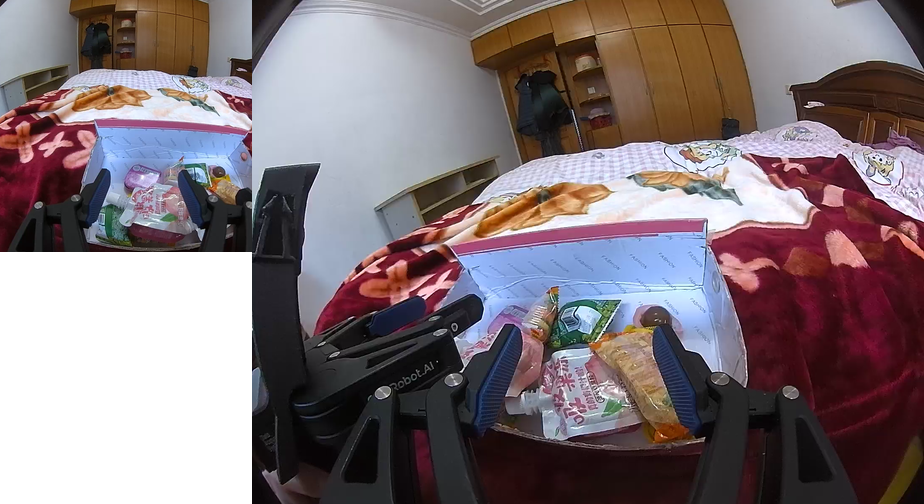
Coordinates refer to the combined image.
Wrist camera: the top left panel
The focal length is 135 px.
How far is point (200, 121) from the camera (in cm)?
44.2
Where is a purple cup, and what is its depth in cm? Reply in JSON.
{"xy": [142, 179], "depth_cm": 20.0}
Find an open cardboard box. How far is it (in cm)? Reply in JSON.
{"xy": [171, 149], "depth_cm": 24.4}
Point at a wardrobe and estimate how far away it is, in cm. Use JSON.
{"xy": [160, 35], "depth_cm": 216.3}
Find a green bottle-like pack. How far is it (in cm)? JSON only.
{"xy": [113, 223], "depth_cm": 13.6}
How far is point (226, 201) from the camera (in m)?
0.15
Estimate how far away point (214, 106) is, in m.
0.59
